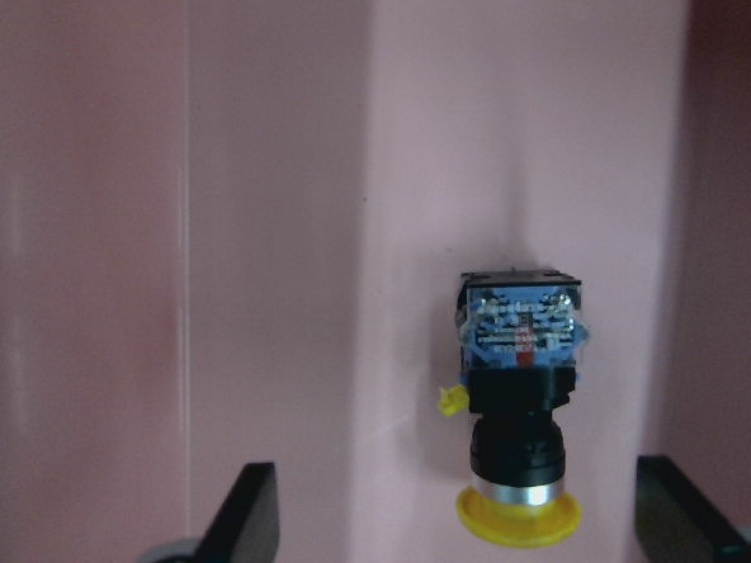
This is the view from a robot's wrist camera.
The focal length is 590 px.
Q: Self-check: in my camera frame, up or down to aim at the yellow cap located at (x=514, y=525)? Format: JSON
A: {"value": "down"}
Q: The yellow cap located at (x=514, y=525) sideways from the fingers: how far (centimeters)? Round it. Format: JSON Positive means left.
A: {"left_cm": -2}
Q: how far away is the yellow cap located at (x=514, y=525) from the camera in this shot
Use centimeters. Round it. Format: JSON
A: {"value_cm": 17}
